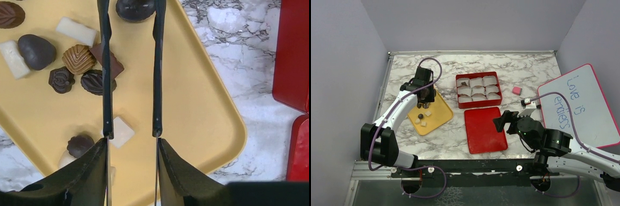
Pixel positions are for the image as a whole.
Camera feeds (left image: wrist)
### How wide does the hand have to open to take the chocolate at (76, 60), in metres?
0.027 m

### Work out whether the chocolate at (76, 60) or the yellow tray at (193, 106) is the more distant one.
the yellow tray

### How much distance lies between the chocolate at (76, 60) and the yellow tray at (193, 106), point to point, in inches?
5.1 in

